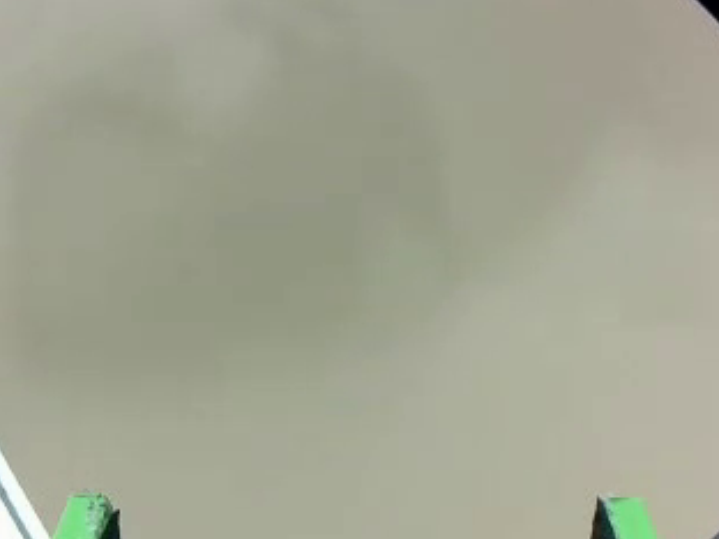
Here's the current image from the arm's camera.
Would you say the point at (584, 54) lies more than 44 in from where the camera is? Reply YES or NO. NO
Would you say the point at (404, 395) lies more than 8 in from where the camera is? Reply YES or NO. YES
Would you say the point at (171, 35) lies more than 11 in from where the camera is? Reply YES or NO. YES
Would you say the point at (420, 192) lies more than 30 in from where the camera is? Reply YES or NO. NO
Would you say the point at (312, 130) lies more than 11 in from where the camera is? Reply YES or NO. YES
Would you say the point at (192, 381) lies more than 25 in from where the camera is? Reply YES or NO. NO
